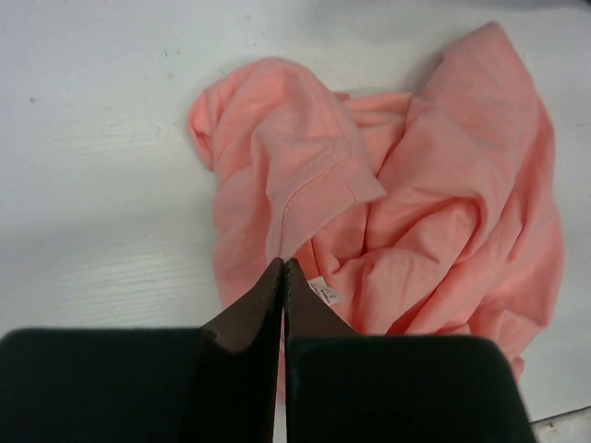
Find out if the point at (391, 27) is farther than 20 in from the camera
nope
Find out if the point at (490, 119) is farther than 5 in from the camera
yep
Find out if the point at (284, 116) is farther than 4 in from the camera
yep
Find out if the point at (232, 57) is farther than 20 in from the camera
nope
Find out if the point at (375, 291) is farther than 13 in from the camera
nope
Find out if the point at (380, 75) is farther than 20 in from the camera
nope
